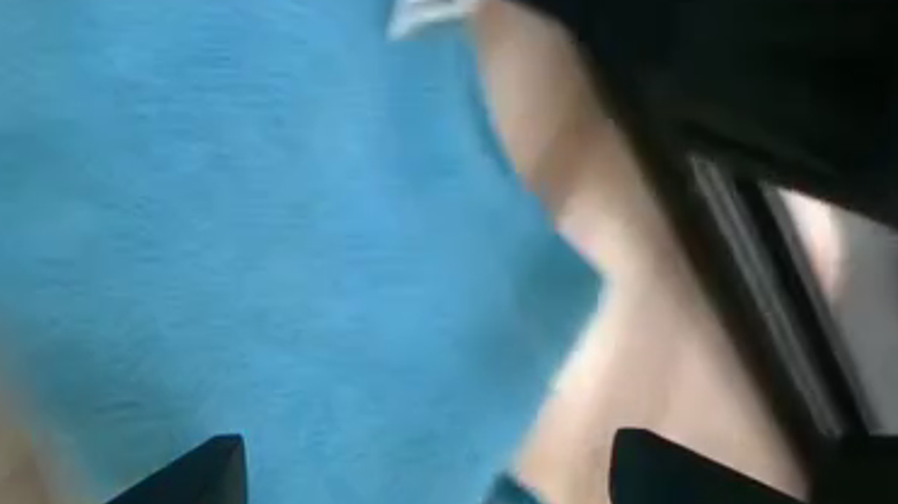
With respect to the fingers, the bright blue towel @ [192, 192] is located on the left.
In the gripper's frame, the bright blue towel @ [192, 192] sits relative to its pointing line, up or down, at 32 mm up.
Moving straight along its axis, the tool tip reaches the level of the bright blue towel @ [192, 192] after 37 mm.
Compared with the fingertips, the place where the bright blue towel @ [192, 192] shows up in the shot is higher.
